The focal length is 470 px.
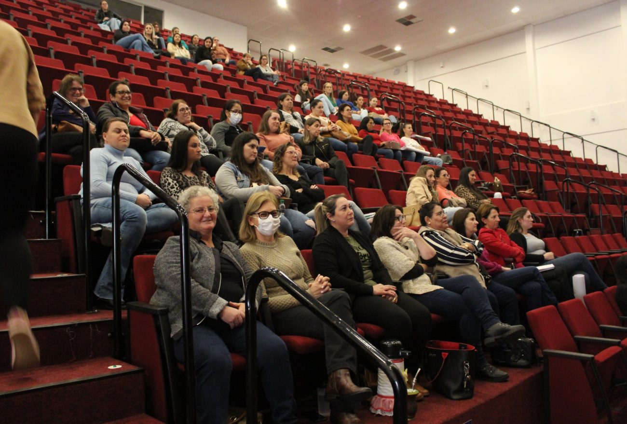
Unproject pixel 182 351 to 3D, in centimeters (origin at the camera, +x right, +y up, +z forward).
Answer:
(-44, -46, 155)

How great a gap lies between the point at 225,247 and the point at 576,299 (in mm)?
2198

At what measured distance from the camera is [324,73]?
10438 millimetres

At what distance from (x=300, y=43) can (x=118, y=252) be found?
445 inches

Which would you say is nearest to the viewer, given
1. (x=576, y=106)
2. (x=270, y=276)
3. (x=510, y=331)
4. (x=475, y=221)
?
(x=270, y=276)

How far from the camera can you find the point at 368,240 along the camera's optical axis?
2.62m

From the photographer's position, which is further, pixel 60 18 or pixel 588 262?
pixel 60 18

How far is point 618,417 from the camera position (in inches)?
98.7

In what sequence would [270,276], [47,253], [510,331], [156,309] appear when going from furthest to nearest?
[510,331] → [47,253] → [156,309] → [270,276]

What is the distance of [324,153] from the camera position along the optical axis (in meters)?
4.36

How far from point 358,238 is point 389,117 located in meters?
5.30

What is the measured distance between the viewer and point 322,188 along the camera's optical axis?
11.9ft

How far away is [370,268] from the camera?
99.8 inches

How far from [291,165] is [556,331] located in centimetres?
198

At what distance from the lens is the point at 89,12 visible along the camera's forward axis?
7.79 meters

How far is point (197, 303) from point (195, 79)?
4.59 m

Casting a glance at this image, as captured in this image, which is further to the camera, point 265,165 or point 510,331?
point 265,165

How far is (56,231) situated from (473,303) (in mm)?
2108

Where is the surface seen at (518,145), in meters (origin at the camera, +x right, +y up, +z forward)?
(3.92, 1.27, 8.95)

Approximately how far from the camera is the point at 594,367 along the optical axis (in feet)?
7.18

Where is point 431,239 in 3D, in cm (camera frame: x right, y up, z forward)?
(74, -18, 293)

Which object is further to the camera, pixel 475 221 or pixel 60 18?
pixel 60 18

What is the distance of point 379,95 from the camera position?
9.73 metres
